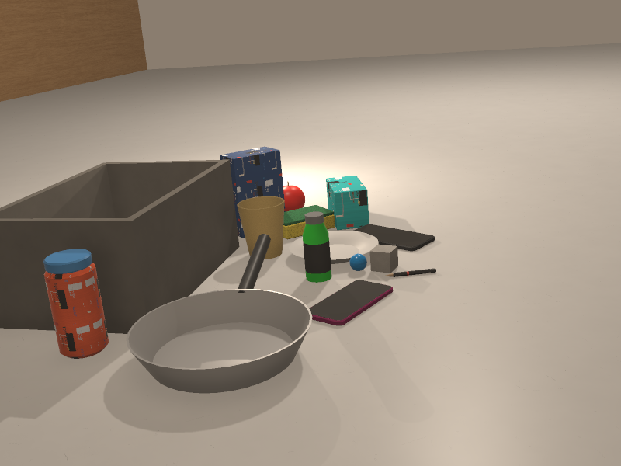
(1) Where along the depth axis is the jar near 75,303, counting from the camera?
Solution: Roughly 94.4 cm.
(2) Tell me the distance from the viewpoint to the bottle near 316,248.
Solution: Roughly 115.2 cm.
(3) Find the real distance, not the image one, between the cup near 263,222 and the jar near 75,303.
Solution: Roughly 40.8 cm.
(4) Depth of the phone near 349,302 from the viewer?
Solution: Roughly 106.2 cm.
